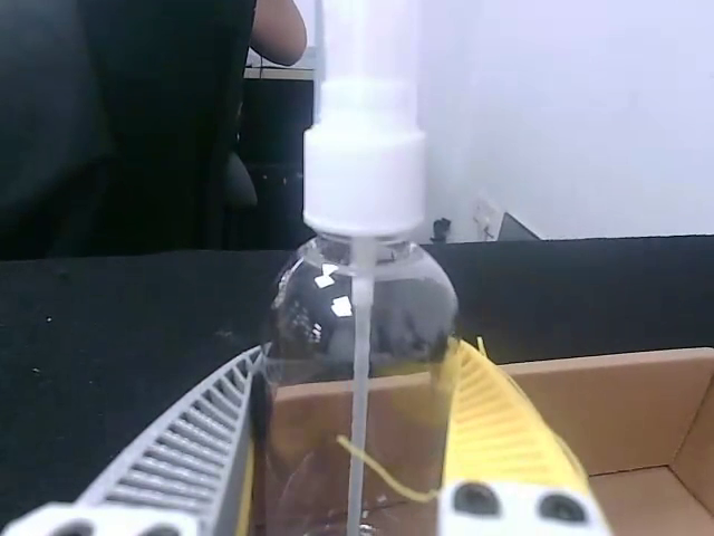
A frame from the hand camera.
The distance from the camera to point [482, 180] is 149 centimetres.
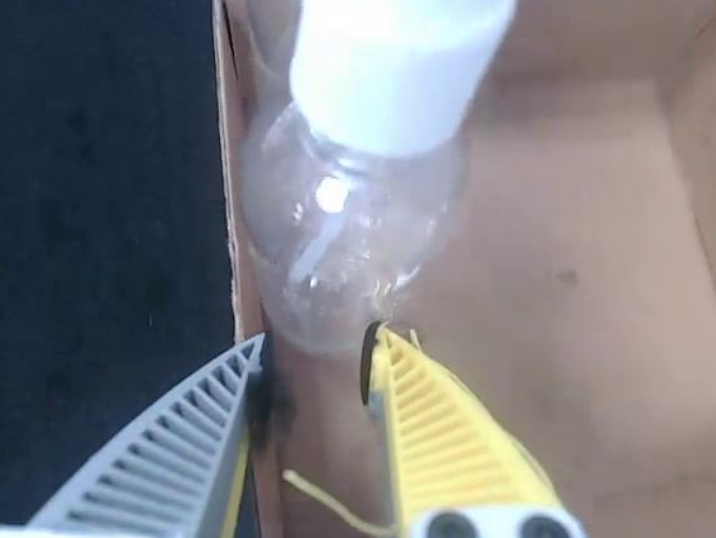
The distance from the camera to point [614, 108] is 21 centimetres.
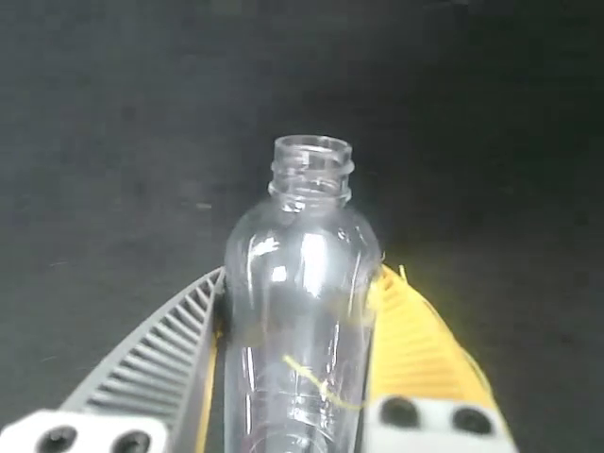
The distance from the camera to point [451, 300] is 13 centimetres.
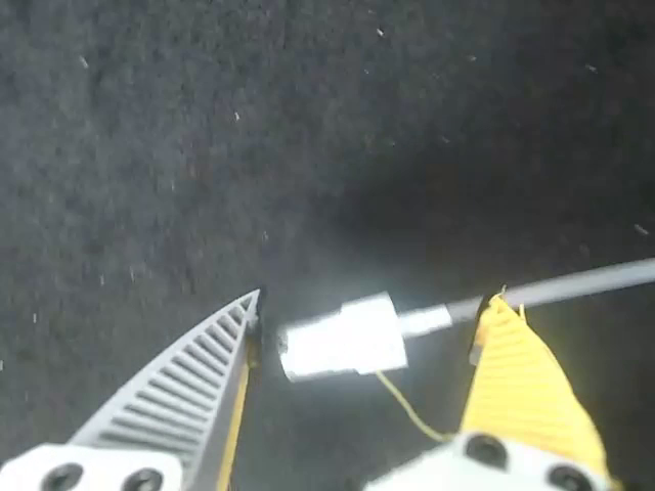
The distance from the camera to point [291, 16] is 13 centimetres.
